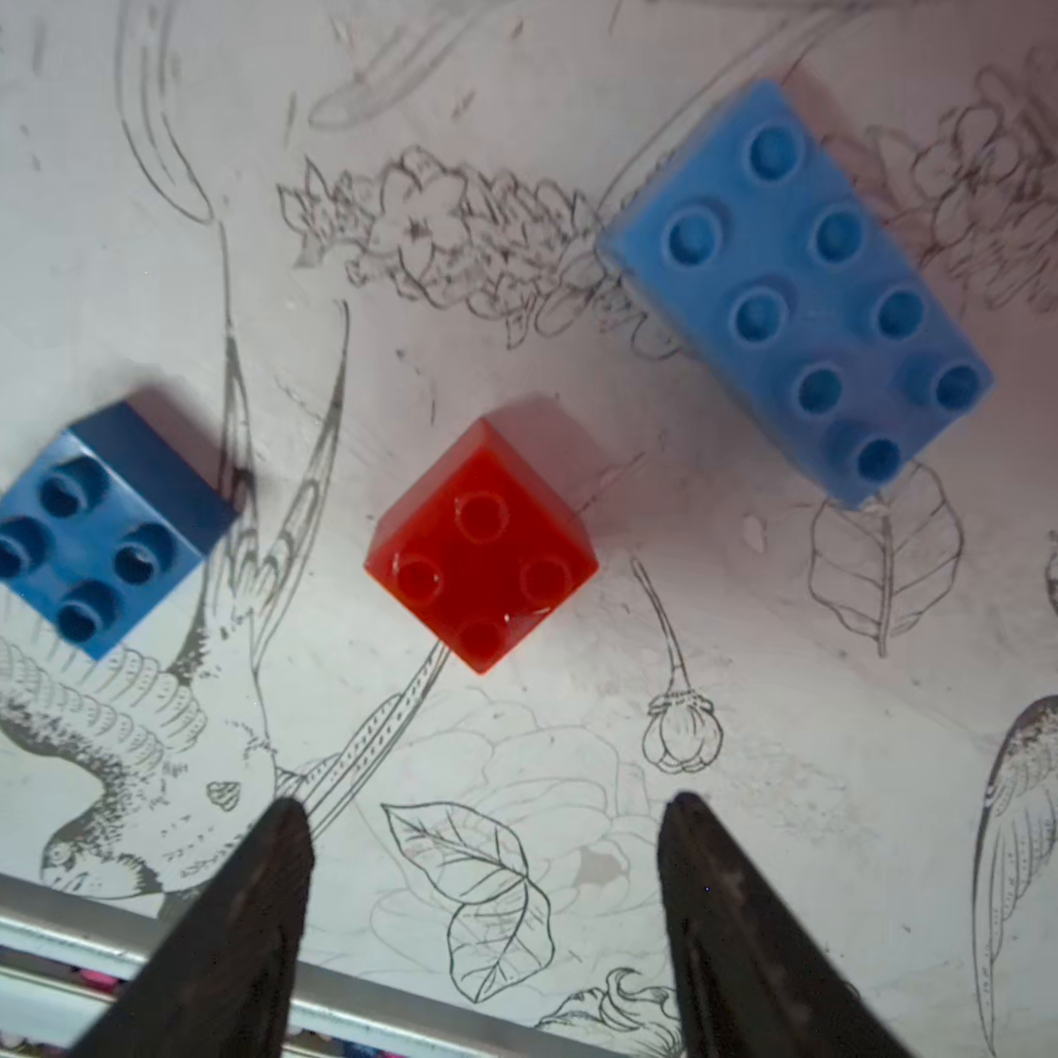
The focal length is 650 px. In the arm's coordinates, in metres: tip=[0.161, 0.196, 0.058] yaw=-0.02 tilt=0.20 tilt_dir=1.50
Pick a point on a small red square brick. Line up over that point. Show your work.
Small red square brick: at (478, 557)
Spot straight below the gripper: (489, 690)
Error right in the picture ≈ -0.002 m
Error up in the picture ≈ 0.027 m
Picture right, in the arm's axes = (cos(yaw), sin(yaw)) = (cos(-0.02), sin(-0.02)) = (1.000, -0.020)
Picture up, in the arm's axes = (-sin(yaw), cos(yaw)) = (0.020, 1.000)
Move = error right · picture right + error up · picture up = -0.002 · (1.000, -0.020) + 0.027 · (0.020, 1.000) = (-0.001, 0.027) m
Goal = tip + move = (0.161, 0.196) + (-0.001, 0.027) = (0.160, 0.223) m
Length of the move = √((-0.001)² + 0.027²) = 0.027 m
Lined up before moving (within 0.02 m)? 0.027 ≥ 0.02, so no
